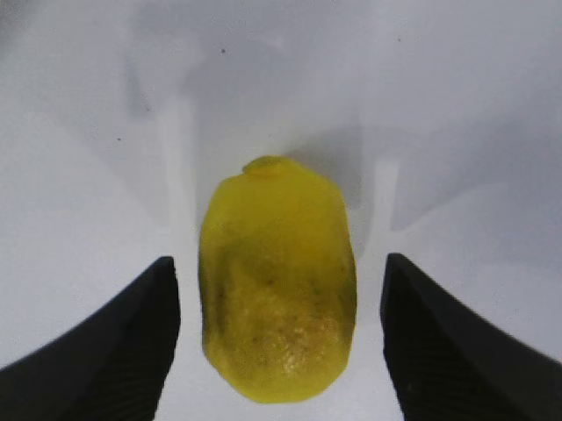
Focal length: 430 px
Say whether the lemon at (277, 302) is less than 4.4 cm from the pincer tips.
Yep.
